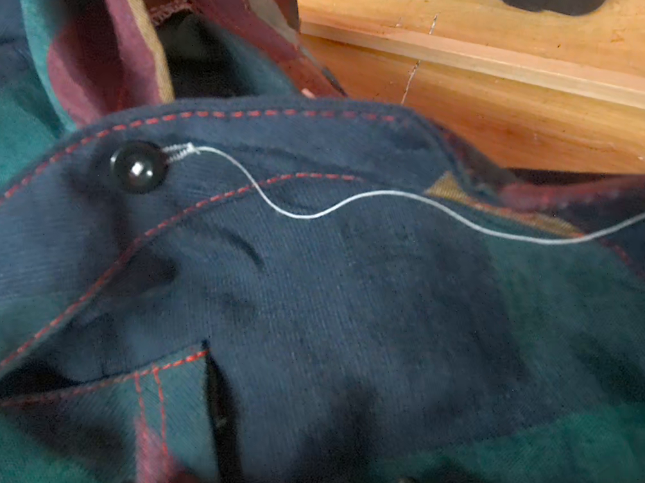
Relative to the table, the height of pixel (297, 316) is 18.4 centimeters.
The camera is 27.9 centimeters above the table.
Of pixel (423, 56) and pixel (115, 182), pixel (423, 56) is lower.
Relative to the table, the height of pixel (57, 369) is 19.4 centimeters.
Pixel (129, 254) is 19.8 centimeters above the table.
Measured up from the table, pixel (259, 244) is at 18.8 centimeters.
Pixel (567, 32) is 0.0 centimeters above the table.
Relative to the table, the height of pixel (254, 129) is 20.5 centimeters.
